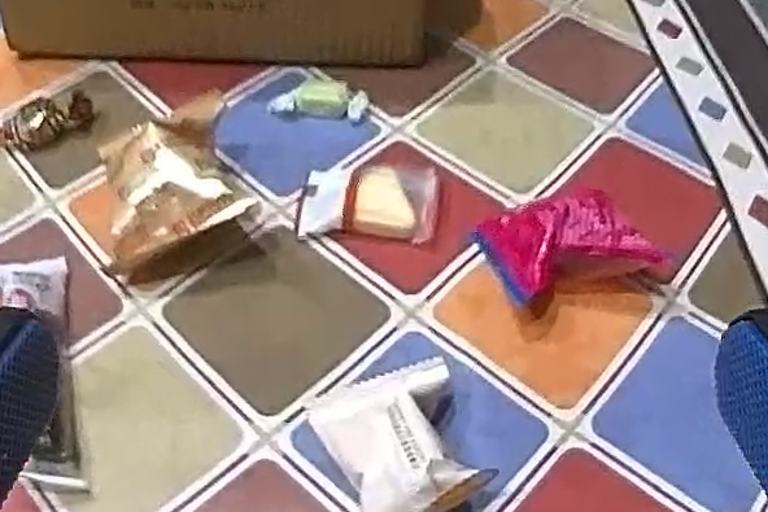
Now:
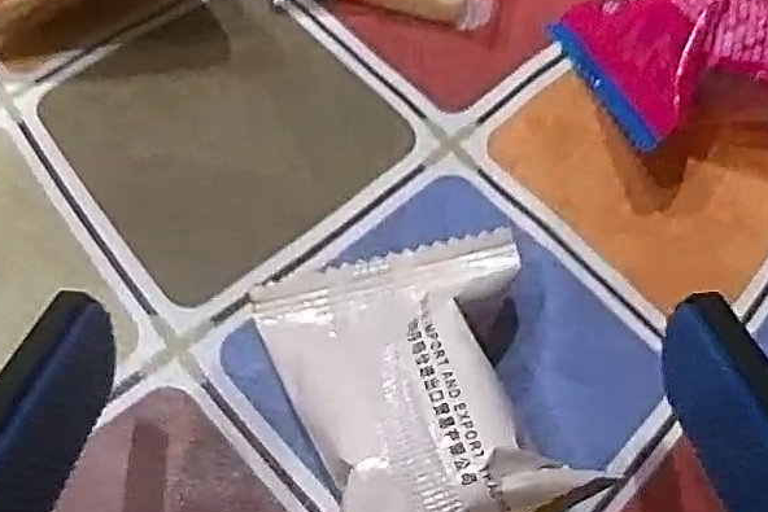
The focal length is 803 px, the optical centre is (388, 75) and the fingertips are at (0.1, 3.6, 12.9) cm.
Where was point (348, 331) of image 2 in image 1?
[357, 418]
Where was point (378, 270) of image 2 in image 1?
[372, 385]
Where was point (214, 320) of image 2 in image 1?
[285, 421]
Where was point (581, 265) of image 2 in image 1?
[492, 375]
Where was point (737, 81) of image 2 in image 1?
[581, 257]
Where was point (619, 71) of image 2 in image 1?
[510, 260]
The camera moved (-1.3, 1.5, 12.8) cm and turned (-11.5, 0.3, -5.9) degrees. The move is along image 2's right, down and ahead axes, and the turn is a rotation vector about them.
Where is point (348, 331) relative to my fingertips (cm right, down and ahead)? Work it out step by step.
In image 1: (357, 418)
Lens distortion: too large to triangulate
Depth by eye ≈ 12.7 cm
Right of the camera ≈ -0.7 cm
Down from the camera ≈ 4.2 cm
From the fingertips = (right, down, depth) - fingertips = (-0.7, 4.2, 12.7) - (0.1, 3.6, 12.9) = (-0.8, 0.6, -0.2) cm
Would the fingertips close on that exact spot? yes
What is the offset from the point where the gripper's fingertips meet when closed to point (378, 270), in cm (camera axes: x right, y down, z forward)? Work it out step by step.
In image 1: (372, 385)
Lens distortion: too large to triangulate
Depth by eye ≈ 13.7 cm
Right of the camera = (x - centre x) · depth / focal length = (378 - 388) · 13.7 / 803 = -0.2 cm
Down from the camera = (y - centre y) · depth / focal length = (270 - 75) · 13.7 / 803 = 3.3 cm
From the fingertips = (right, down, depth) - fingertips = (-0.2, 3.3, 13.7) - (0.1, 3.6, 12.9) = (-0.3, -0.3, 0.8) cm
Would the fingertips close on that exact spot? maybe
